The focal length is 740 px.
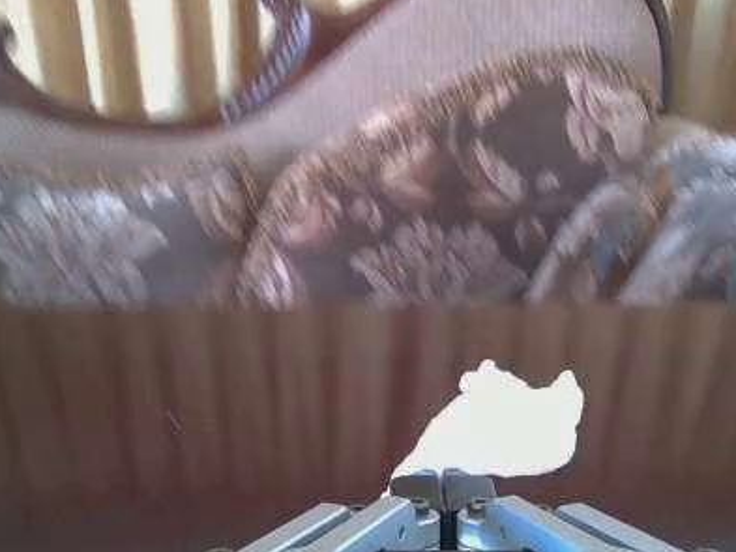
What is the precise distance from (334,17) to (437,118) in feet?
1.277

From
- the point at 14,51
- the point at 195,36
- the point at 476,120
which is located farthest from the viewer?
the point at 195,36

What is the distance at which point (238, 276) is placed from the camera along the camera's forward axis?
1.388m

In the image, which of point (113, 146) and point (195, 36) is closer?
point (113, 146)

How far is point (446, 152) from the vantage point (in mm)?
1298

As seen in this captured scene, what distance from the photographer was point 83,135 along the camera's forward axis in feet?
5.028

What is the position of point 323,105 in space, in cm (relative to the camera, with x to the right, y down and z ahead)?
(-8.8, -34.2, 150.5)

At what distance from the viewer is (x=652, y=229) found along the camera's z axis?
989 millimetres

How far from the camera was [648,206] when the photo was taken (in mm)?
1065

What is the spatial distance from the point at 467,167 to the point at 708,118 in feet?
3.841

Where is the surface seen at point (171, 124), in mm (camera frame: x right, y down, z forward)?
(-405, -313, 1560)

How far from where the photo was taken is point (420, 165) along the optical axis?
4.279 feet

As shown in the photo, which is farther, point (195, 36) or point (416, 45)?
point (195, 36)

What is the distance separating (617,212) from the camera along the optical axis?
104.6 centimetres

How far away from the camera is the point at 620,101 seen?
50.21 inches

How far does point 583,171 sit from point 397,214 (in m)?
0.331

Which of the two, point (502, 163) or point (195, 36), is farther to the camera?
point (195, 36)

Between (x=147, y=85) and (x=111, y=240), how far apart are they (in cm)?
86.7

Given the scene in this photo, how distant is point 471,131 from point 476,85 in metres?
0.081

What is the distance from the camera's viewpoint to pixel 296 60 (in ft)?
5.022

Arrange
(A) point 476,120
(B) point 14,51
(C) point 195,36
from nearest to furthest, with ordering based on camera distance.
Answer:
1. (A) point 476,120
2. (B) point 14,51
3. (C) point 195,36

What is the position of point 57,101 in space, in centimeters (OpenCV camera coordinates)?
(-63.7, -35.7, 155.6)

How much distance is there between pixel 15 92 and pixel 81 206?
0.360 m
